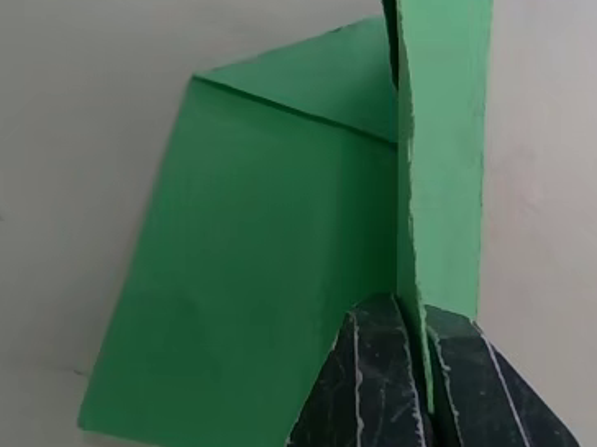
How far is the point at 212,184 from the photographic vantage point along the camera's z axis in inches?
5.27

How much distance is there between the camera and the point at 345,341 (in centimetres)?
7.5

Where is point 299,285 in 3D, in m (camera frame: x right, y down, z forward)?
(0.000, 0.013, 0.133)

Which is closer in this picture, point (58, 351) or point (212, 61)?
point (58, 351)

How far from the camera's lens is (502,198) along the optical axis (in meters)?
0.171

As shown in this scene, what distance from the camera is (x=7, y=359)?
4.36 inches

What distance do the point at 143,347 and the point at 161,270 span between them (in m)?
0.015

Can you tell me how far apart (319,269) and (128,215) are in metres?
0.039

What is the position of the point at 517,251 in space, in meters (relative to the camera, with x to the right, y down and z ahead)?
(0.058, 0.007, 0.167)

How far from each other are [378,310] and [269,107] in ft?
0.233

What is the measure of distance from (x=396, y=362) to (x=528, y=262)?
0.361 feet

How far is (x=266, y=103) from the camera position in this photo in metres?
0.144

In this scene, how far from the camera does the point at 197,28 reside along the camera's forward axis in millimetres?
148

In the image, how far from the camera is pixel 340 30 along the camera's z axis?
0.159 m

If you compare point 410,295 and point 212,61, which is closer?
point 410,295

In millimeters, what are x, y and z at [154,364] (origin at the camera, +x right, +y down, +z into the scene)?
(-26, 25, 118)

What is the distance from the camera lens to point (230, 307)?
12.6 cm

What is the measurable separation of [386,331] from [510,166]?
0.114 meters

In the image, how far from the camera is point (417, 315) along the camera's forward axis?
8.1 cm

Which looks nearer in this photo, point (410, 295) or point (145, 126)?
point (410, 295)

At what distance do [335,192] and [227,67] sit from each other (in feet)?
0.118
